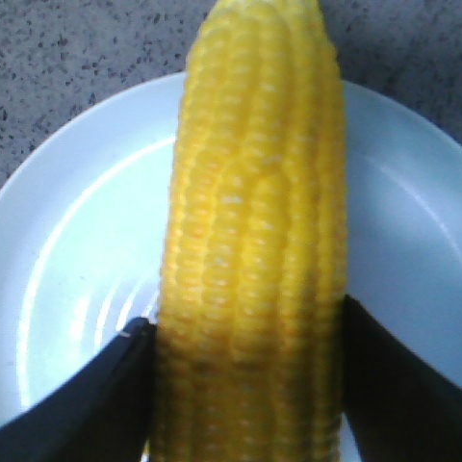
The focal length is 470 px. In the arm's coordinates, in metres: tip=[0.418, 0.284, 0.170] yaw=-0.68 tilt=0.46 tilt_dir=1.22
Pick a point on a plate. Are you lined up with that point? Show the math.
Plate: at (449, 269)
Going straight down, the gripper lands at: (252, 349)
Error right in the image ~ 0.055 m
Error up in the image ~ 0.018 m
Image right, in the arm's axes = (cos(yaw), sin(yaw)) = (cos(-0.68), sin(-0.68)) = (0.778, -0.629)
Image up, in the arm's axes = (-sin(yaw), cos(yaw)) = (0.629, 0.778)
Move = error right * image right + error up * image up = 0.055 * (0.778, -0.629) + 0.018 * (0.629, 0.778) = (0.054, -0.021) m
Goal = tip + move = (0.418, 0.284) + (0.054, -0.021) = (0.472, 0.263) m
Length of the move = sqrt(0.054**2 + (-0.021)**2) = 0.058 m
Lined up (within 0.02 m)? 0.058 >= 0.02, so no
